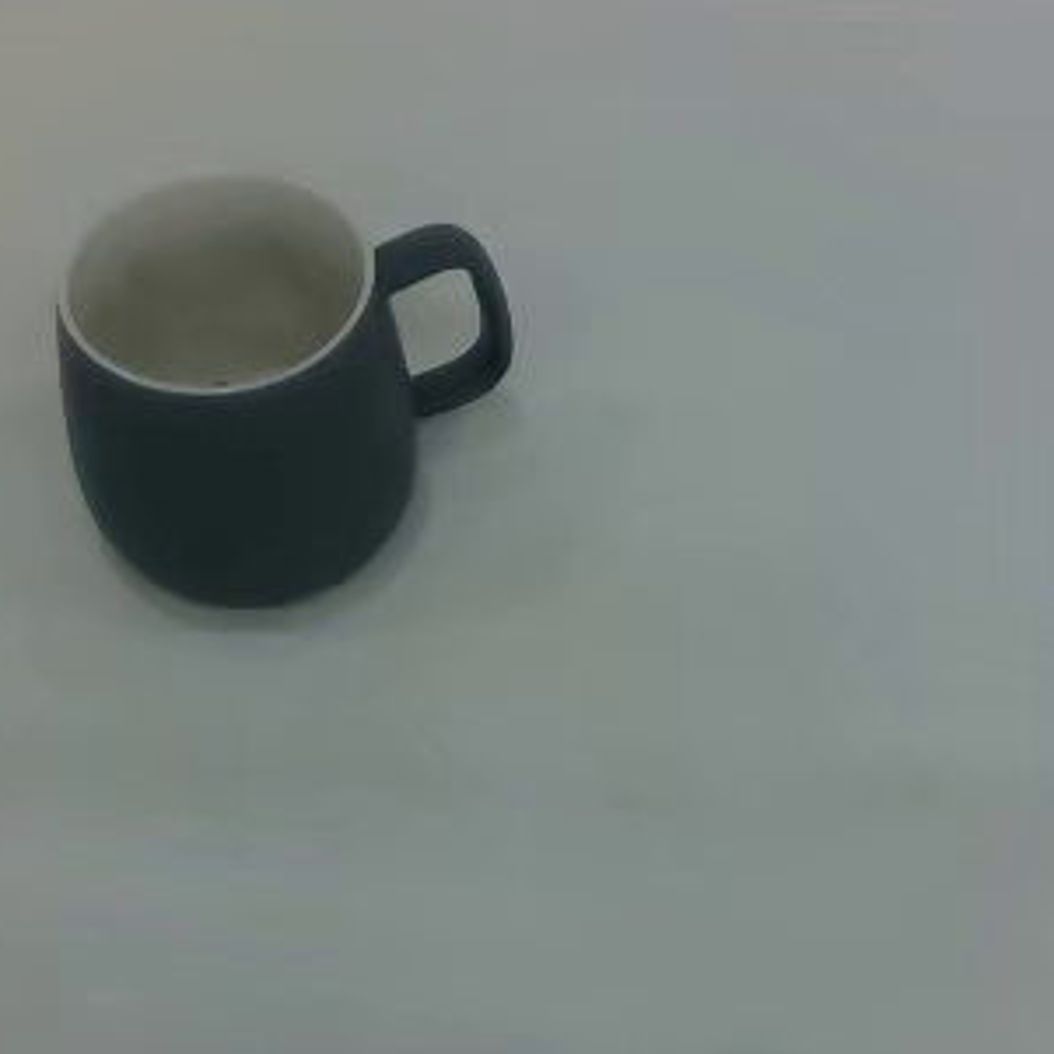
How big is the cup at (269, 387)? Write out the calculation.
True size ≈ 11.0 cm
Edges: (213, 605), (319, 198)
Size in pixels = √((319 - 213)² + (605 - 198)²) = 421 px
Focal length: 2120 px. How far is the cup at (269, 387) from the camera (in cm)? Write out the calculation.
Depth = focal length × true size / size in pixels = 2120 × 11.0 / 421 = 55.4 cm
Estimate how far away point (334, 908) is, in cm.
53.2
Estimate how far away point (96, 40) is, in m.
0.706
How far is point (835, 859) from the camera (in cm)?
53.4
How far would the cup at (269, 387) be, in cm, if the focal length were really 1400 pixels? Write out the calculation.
Depth = focal length × true size / size in pixels = 1400 × 11.0 / 421 = 36.6 cm
